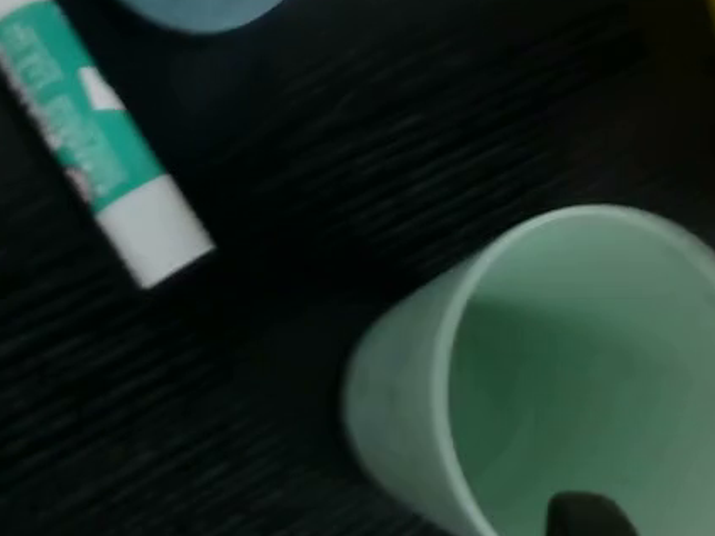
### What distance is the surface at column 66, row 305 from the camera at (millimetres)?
264 millimetres.

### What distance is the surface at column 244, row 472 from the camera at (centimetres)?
27.0 centimetres.

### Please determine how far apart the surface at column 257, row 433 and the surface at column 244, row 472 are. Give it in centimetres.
1.1 centimetres.

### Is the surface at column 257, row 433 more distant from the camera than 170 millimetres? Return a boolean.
True

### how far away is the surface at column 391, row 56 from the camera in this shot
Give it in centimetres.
31.0 centimetres.

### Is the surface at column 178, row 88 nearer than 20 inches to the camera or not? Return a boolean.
True

